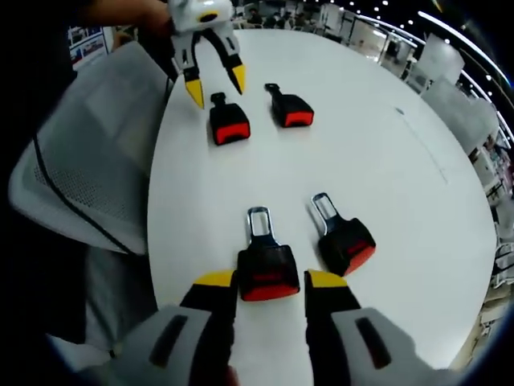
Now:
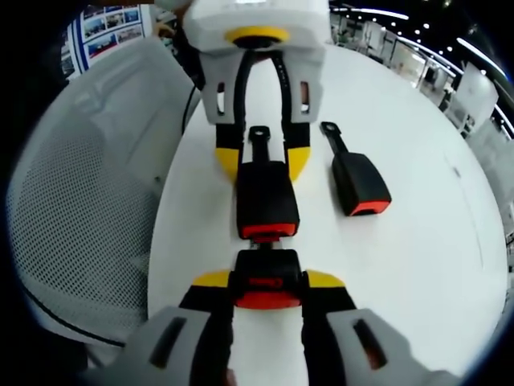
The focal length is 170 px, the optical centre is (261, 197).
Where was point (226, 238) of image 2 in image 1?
[203, 149]
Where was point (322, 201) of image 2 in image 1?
[265, 122]
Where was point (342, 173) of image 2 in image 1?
[276, 103]
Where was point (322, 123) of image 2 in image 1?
[265, 84]
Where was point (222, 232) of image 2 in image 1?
[200, 147]
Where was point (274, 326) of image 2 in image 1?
[242, 194]
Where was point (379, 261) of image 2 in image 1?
[316, 152]
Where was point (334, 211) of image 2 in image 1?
[275, 126]
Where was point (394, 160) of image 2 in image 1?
[327, 100]
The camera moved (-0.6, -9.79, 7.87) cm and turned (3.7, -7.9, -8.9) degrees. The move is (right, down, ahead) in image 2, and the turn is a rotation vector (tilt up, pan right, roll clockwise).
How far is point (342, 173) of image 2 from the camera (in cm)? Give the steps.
In image 1: (276, 103)
Lens distortion: too large to triangulate
Depth by eye: about 16.1 cm
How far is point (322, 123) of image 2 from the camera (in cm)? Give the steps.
In image 1: (265, 84)
Lens distortion: too large to triangulate
Depth by eye: about 23.3 cm
